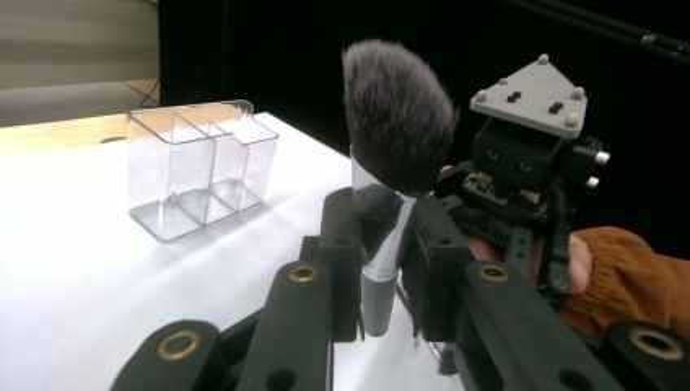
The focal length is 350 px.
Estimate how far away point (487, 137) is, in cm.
20.5
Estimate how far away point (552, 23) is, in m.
0.877
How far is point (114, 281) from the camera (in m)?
0.266
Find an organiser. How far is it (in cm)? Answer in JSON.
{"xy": [202, 149], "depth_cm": 28.8}
